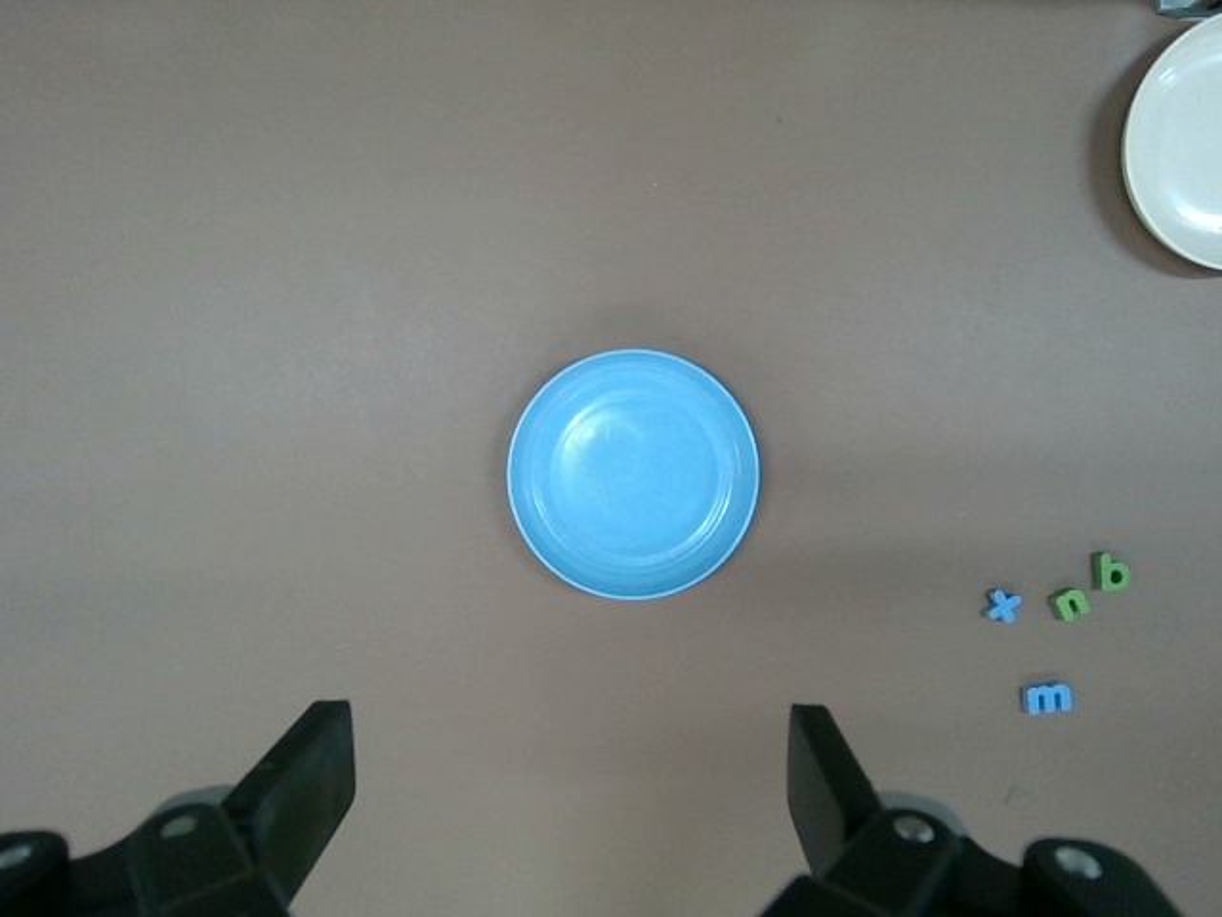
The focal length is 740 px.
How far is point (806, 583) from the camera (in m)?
0.622
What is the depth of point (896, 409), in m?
0.612
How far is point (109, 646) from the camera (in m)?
0.621
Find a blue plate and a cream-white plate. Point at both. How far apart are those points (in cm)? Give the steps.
Blue plate: at (634, 457), depth ≈ 60.7 cm
Cream-white plate: at (1173, 128), depth ≈ 58.6 cm
Gap across the image ≈ 50.3 cm
Depth gap = 60.7 - 58.6 = 2.1 cm
Total distance = √(gap across the image² + depth gap²) = √(50.3² + 2.1²) = 50.3 cm
